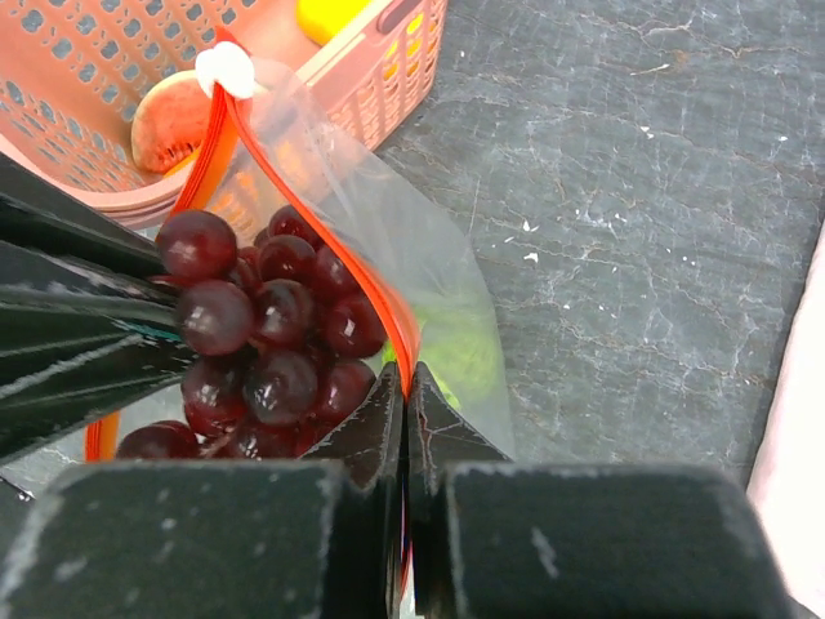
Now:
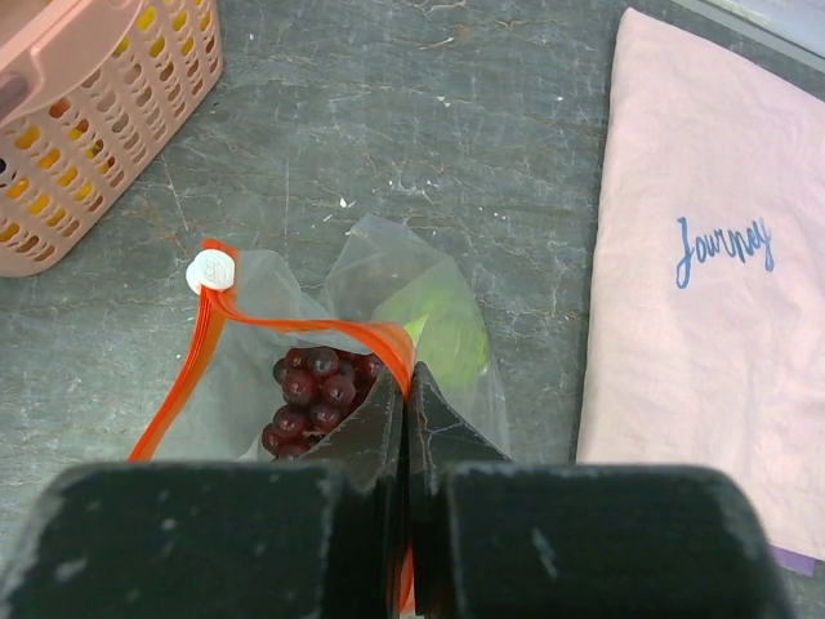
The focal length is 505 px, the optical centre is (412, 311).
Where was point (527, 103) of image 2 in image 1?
[742, 141]
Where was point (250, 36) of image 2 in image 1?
[461, 53]
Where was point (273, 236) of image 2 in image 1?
[455, 250]
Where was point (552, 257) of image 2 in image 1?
[741, 313]
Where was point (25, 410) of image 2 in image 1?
hidden
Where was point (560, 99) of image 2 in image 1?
[783, 140]
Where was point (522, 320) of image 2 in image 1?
[695, 375]
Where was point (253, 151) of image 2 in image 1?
[448, 166]
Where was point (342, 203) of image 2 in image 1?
[525, 226]
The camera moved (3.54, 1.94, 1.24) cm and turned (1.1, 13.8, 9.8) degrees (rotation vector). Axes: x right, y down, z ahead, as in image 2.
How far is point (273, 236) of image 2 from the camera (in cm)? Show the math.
Same point in image 1: (455, 250)
Lens distortion: small
Corrected for the turn = (455, 250) rotated by (-1.1, -13.8, -9.8) degrees = (323, 263)
Parallax in x = 323 - 273 = 50 px
Pixels from centre = 323 - 412 = -89 px
Depth = (focal length * move right - pixels from centre * move ahead) / parallax = (505 * 3.54 - (-89) * 1.24) / 50 = (1787.7 - (-110.36)) / 50 = 1898.06 / 50 = 38.0 cm
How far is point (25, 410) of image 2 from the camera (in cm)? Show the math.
Same point in image 1: hidden, so can't triangulate
Estimated depth ~ 32.4 cm
